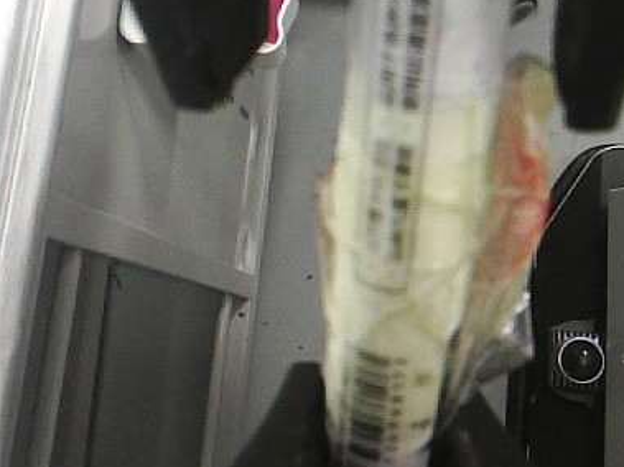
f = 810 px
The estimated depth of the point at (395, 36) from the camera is 66 mm.
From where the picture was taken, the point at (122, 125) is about 438 mm away.
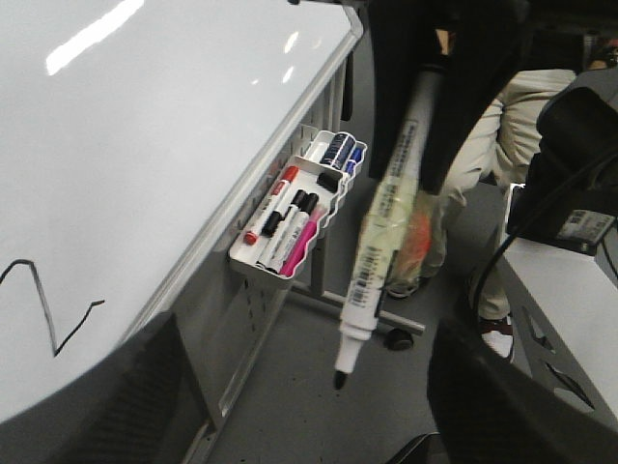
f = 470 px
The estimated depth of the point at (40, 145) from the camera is 302 mm.
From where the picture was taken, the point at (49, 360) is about 297 mm away.
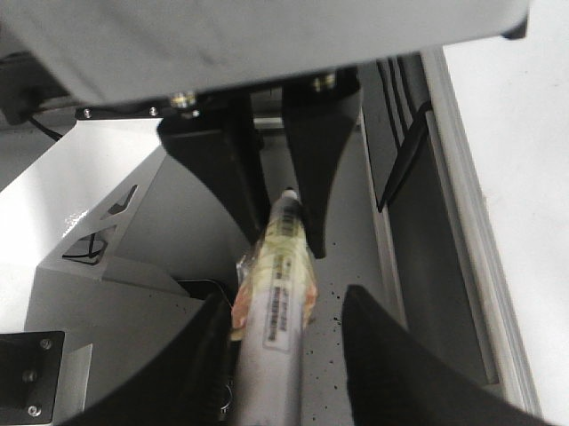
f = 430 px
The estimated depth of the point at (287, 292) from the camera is 111 mm.
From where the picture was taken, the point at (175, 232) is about 1220 mm away.
